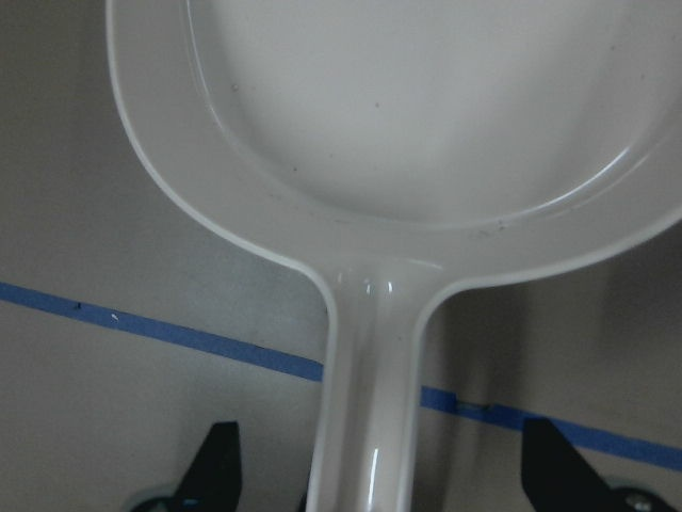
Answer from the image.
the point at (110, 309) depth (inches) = 9.7
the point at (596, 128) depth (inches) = 7.2
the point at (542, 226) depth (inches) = 7.1
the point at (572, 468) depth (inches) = 4.5
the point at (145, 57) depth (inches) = 7.5
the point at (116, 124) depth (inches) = 9.0
